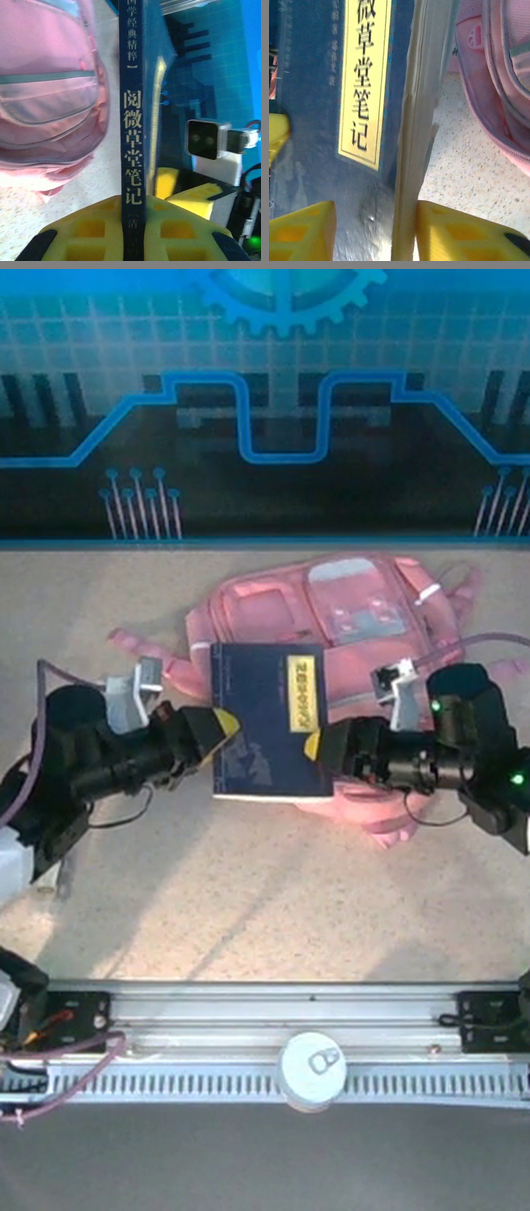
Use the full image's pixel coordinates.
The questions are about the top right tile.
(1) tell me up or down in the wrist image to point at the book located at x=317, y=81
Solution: Up, toward the book located at x=317, y=81.
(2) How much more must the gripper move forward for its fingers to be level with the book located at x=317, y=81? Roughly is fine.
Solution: Around 2 inches forward.
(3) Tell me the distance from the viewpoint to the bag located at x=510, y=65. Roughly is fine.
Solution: Looks like 7 inches.
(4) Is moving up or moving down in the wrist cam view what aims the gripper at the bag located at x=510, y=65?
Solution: Head up to aim at the bag located at x=510, y=65.
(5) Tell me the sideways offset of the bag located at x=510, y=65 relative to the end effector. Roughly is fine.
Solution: 5 inches to the right, more or less.
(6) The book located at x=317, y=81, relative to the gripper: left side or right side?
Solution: My answer: left.
